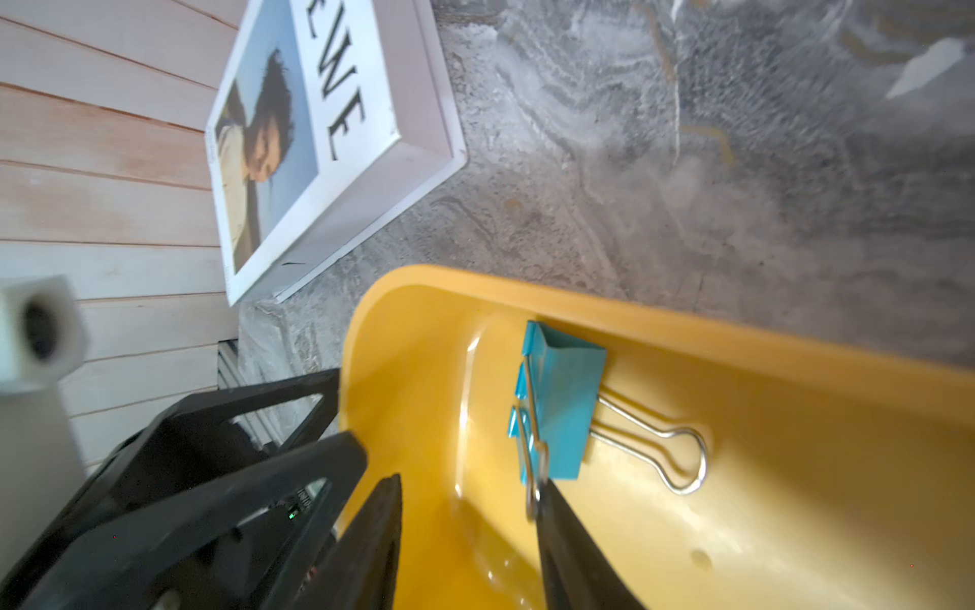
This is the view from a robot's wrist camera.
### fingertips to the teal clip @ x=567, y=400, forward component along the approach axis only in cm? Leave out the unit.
3

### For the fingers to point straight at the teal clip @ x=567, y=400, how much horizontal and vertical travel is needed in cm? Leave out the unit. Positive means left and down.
[-3, -1]

